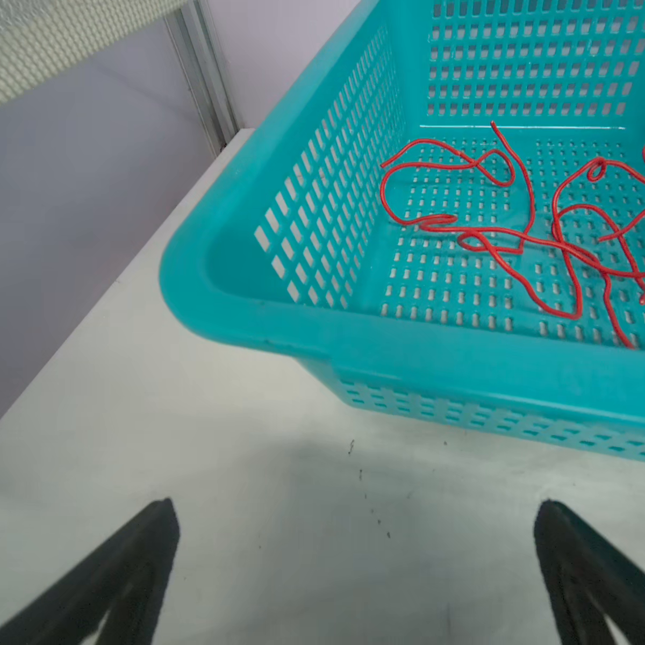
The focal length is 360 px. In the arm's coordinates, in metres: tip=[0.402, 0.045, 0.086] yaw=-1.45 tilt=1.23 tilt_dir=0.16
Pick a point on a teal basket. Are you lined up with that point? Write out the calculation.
Teal basket: at (291, 272)
Where the gripper would land, going straight down: (374, 581)
Offset right in the picture ~ -0.026 m
Offset up in the picture ~ 0.093 m
Picture right, in the arm's axes = (cos(yaw), sin(yaw)) = (cos(-1.45), sin(-1.45)) = (0.121, -0.993)
Picture up, in the arm's axes = (-sin(yaw), cos(yaw)) = (0.993, 0.121)
Move = offset right * picture right + offset up * picture up = -0.026 * (0.121, -0.993) + 0.093 * (0.993, 0.121) = (0.089, 0.037) m
Goal = tip + move = (0.402, 0.045) + (0.089, 0.037) = (0.491, 0.082) m
Length of the move = sqrt(0.089**2 + 0.037**2) = 0.096 m
Lined up (within 0.02 m)? 0.096 >= 0.02, so no
